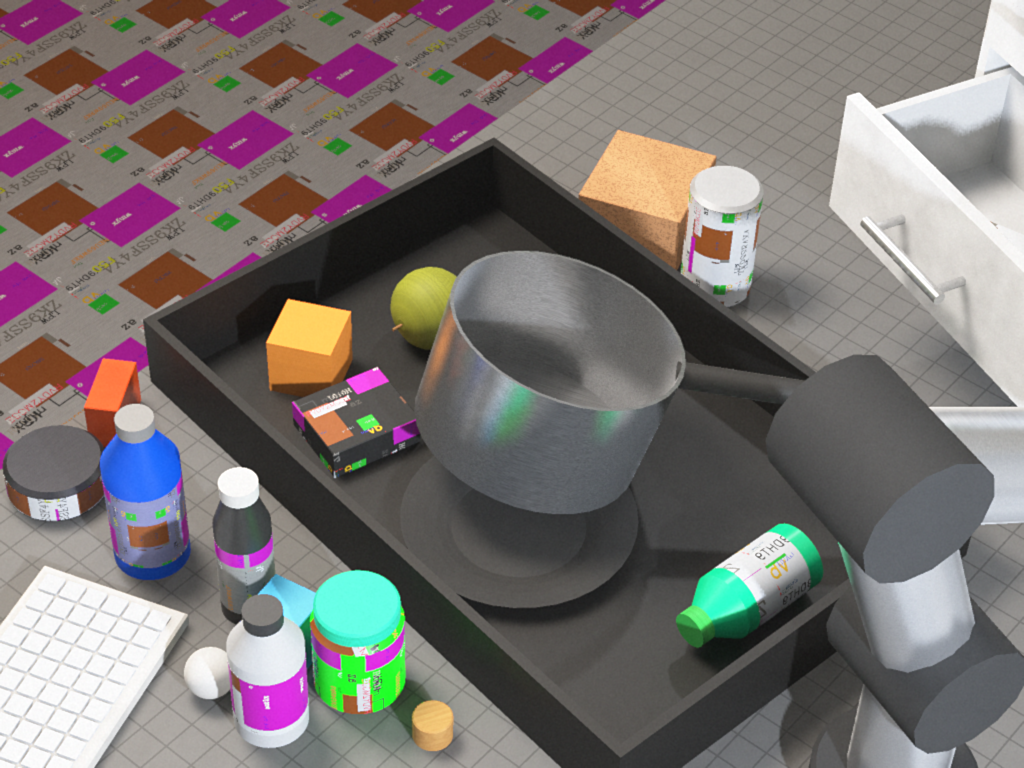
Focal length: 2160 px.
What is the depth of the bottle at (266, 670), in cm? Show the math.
True size ~ 5.5 cm
Edges: (229, 673), (305, 667)
Size in the image = sqrt((305 - 229)**2 + (673 - 667)**2) = 76 px
Distance from the camera = focal length * true size / size in the image = 2160 * 5.5 / 76 = 156.3 cm
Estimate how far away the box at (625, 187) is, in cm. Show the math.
True size ~ 9.9 cm
Edges: (590, 175), (686, 209)
Size in the image = sqrt((686 - 590)**2 + (209 - 175)**2) = 102 px
Distance from the camera = focal length * true size / size in the image = 2160 * 9.9 / 102 = 209.6 cm
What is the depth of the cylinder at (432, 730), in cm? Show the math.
True size ~ 3.7 cm
Edges: (432, 700), (432, 750)
Size in the image = 750 - 700 = 50 px
Distance from the camera = focal length * true size / size in the image = 2160 * 3.7 / 50 = 159.8 cm
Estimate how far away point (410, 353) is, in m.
1.942
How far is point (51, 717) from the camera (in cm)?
163.2
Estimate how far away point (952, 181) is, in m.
1.911
